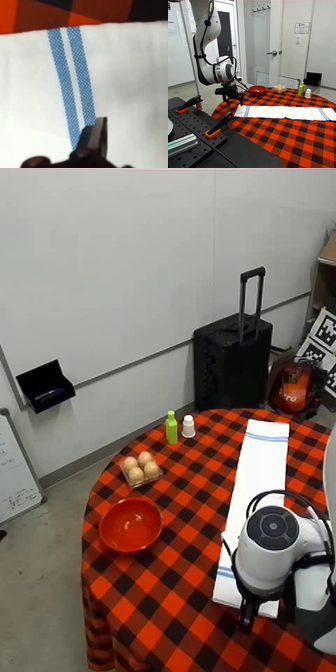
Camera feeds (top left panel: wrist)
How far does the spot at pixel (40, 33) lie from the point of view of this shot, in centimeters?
20.3 centimeters
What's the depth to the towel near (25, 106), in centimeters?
23.0 centimeters
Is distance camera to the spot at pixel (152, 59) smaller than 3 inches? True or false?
false
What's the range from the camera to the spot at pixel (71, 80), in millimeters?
210 millimeters
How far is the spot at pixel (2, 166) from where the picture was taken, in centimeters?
26.1 centimeters
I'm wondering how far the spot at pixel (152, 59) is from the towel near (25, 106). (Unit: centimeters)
11.4 centimeters
